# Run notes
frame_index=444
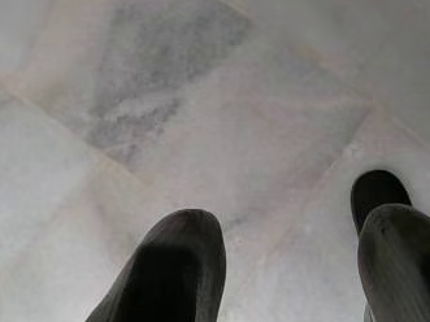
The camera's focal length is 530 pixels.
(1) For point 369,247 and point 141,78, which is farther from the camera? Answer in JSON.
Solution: {"value": "point 141,78"}
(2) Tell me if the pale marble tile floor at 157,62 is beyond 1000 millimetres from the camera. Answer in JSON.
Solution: {"value": false}
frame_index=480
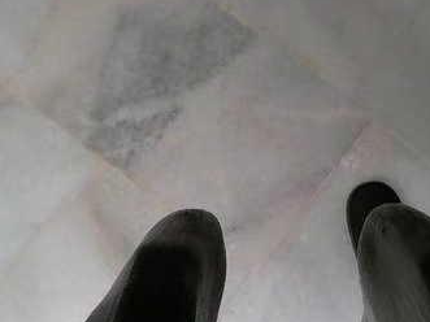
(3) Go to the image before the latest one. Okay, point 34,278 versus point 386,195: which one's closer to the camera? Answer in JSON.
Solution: {"value": "point 386,195"}
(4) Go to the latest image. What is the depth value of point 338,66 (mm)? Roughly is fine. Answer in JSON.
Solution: {"value_mm": 655}
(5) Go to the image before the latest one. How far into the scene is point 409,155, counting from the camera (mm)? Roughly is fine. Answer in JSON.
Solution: {"value_mm": 629}
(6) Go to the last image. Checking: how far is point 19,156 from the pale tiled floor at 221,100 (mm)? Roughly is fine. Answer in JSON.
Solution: {"value_mm": 296}
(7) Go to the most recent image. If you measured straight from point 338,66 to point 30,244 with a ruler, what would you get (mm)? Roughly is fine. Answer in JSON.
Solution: {"value_mm": 481}
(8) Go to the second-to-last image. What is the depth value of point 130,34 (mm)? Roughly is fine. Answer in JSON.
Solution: {"value_mm": 714}
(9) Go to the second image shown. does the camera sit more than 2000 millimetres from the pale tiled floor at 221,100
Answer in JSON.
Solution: {"value": false}
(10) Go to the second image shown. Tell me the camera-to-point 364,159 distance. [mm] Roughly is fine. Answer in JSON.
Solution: {"value_mm": 646}
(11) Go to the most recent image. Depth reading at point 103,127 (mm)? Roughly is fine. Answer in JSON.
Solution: {"value_mm": 725}
